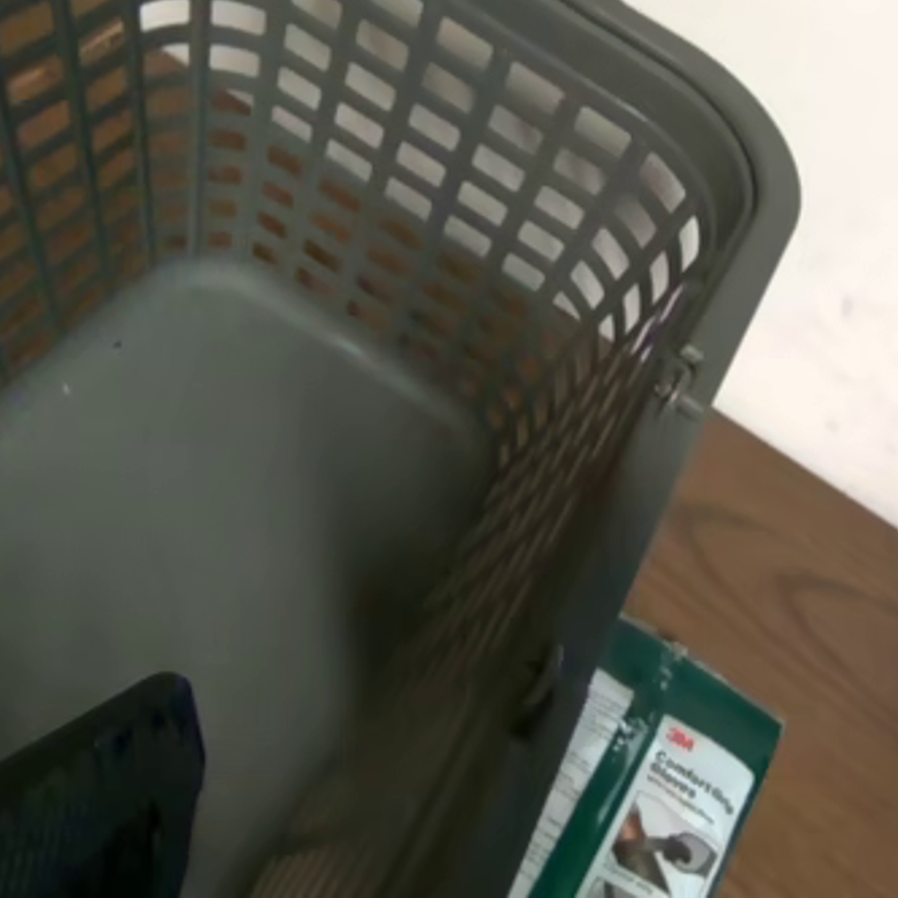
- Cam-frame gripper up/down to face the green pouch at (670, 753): down
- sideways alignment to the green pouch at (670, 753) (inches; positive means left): -2.3
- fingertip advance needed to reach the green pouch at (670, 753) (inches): 10.6
